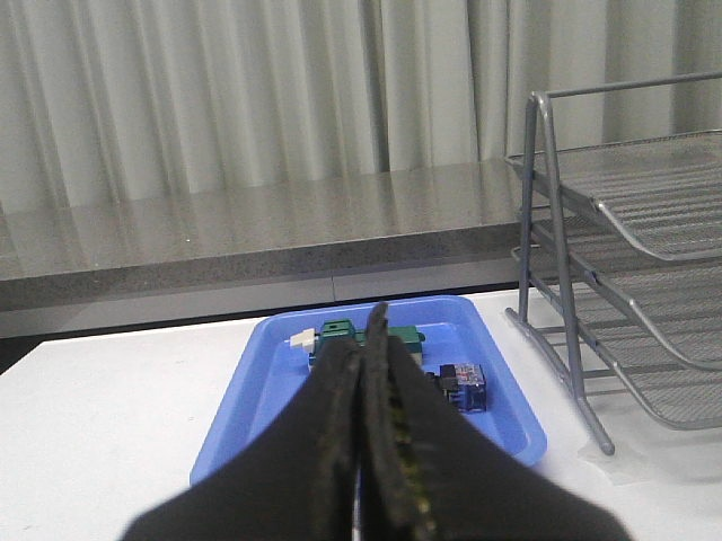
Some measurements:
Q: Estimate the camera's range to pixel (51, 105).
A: It's about 120 cm away.
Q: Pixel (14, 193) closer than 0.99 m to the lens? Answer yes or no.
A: No
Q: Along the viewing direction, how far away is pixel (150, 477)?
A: Approximately 46 cm.
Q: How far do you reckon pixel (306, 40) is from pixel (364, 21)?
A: 13 cm or so.
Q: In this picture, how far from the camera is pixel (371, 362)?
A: Its depth is about 10 cm.
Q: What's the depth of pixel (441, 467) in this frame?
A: 7 cm, roughly.
